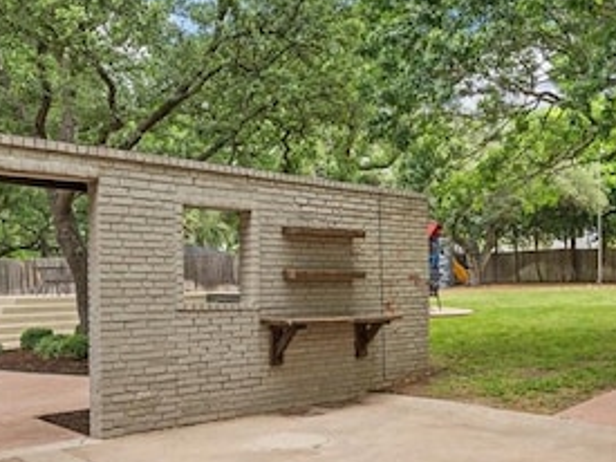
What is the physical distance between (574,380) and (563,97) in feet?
12.2

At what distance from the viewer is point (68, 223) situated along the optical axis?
12.2 metres

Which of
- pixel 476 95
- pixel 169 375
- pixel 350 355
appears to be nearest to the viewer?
pixel 169 375

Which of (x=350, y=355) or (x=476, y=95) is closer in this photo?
(x=350, y=355)

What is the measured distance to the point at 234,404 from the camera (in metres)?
6.71

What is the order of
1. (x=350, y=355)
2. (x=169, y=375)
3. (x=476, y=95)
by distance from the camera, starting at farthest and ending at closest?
(x=476, y=95) > (x=350, y=355) > (x=169, y=375)

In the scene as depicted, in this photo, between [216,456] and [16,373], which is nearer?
[216,456]

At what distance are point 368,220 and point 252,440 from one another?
3.25m

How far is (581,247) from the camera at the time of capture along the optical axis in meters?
31.2

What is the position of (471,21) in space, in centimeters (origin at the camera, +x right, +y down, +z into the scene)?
(196, -245, 820)

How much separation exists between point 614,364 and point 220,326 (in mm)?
5134

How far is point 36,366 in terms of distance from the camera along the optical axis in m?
11.3

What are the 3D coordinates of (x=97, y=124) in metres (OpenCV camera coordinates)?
(-3.57, -1.78, 12.52)

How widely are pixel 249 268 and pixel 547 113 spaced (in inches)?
216

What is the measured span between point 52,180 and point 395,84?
4322 mm

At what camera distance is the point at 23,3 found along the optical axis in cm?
919

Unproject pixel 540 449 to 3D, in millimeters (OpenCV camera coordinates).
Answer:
(1853, 1738, 5145)

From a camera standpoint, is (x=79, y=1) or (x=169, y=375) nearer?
(x=169, y=375)

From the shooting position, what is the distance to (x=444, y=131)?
955 centimetres

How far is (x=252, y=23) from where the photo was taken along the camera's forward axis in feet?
32.6

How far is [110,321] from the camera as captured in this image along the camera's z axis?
19.4 feet

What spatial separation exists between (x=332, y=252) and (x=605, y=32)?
151 inches

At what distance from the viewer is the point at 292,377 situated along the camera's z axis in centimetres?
724
